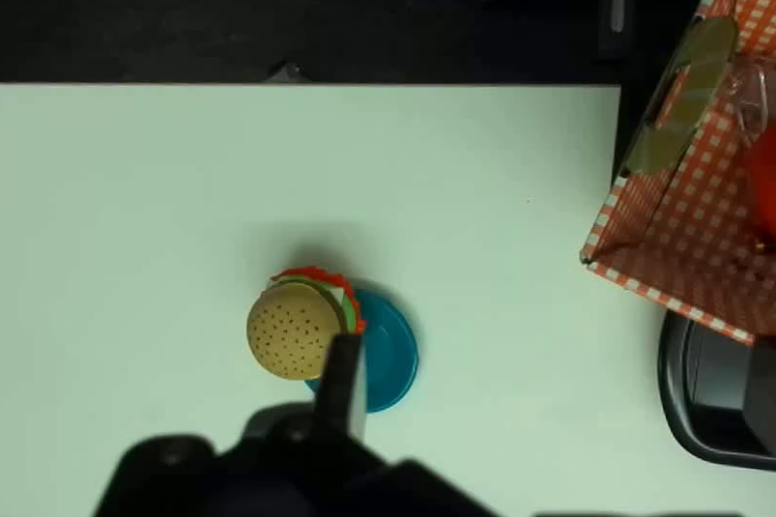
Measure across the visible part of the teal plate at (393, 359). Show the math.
Physical size ≈ 8.6 cm
Edge pixels: (384, 292), (395, 404)
Size in the image = √((395 - 384)² + (404 - 292)²) = 113 px
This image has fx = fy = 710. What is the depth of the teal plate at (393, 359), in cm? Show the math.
Depth = focal length · physical size / size in the image = 710 · 8.6 / 113 = 54.0 cm
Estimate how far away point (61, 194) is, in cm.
57.0
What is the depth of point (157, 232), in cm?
55.7
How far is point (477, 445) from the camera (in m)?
0.535
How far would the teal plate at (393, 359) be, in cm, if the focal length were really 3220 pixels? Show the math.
Depth = focal length · physical size / size in the image = 3220 · 8.6 / 113 = 245.1 cm
